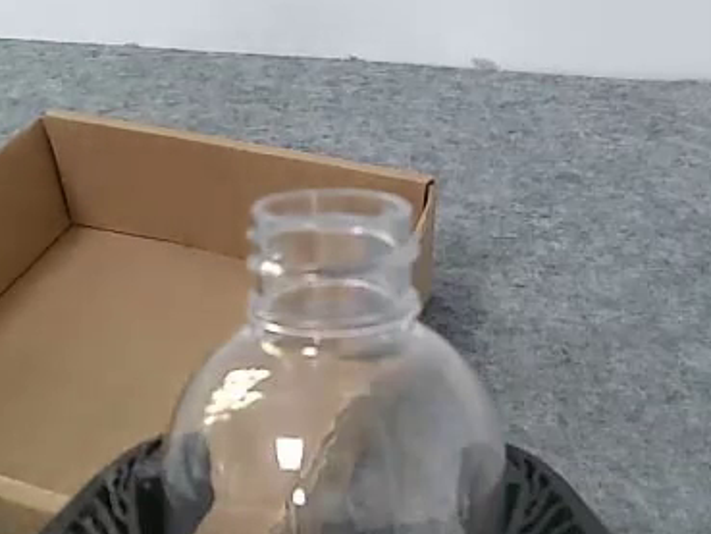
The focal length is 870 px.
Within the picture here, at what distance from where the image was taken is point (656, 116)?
1.327 feet

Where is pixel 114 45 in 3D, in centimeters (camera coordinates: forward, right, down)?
(48.8, -13.3, -12.3)

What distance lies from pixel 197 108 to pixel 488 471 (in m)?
0.350

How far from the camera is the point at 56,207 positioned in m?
0.342

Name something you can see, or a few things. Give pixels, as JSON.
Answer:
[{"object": "clear bottle", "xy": [326, 374]}]

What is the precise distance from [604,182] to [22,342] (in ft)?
0.782

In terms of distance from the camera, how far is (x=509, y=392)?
0.927ft

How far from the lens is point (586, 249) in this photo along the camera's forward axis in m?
0.335

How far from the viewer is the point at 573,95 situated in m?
0.422

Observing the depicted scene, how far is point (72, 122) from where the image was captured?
0.320 metres

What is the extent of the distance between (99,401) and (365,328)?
0.657ft

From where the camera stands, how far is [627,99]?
41.8 centimetres

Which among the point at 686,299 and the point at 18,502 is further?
the point at 686,299

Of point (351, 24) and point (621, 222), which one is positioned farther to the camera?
point (351, 24)

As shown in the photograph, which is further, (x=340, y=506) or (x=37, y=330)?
(x=37, y=330)

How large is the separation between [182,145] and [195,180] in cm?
1.5

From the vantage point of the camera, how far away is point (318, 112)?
0.421m

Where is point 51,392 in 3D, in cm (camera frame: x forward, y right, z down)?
(28.9, -10.0, 4.1)
